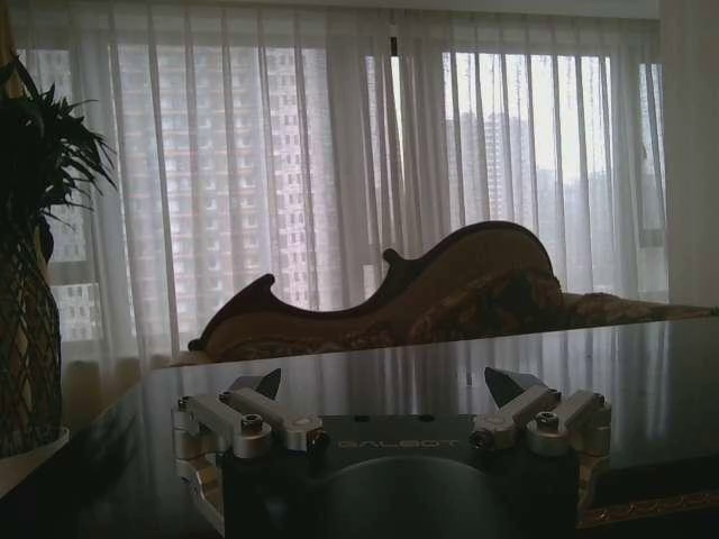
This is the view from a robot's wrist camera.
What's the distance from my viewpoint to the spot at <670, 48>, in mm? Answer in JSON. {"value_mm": 2271}
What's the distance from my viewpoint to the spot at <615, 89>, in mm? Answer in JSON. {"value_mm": 2846}
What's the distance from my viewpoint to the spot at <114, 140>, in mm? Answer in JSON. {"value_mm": 2308}
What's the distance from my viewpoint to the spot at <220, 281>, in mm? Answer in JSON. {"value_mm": 2416}
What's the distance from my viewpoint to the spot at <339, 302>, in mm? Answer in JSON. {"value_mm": 2535}
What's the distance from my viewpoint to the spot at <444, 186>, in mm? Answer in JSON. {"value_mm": 2655}
